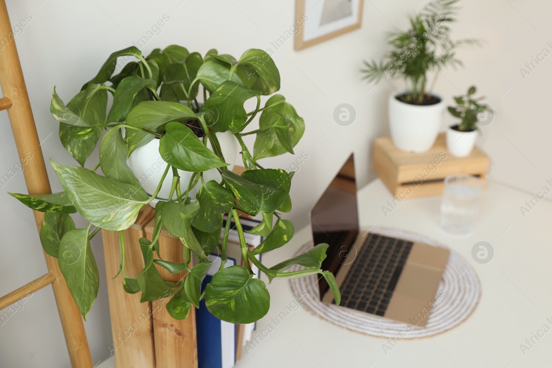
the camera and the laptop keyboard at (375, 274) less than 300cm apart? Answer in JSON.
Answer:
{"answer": true}
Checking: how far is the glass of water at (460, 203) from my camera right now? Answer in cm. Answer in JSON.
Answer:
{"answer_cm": 150.4}
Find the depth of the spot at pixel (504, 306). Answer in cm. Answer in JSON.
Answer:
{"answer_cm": 128.4}
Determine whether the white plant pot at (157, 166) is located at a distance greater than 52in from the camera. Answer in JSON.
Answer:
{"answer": false}
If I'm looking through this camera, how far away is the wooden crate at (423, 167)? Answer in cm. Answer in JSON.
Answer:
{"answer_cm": 161.2}
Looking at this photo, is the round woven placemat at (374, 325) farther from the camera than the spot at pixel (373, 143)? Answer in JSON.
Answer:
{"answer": false}
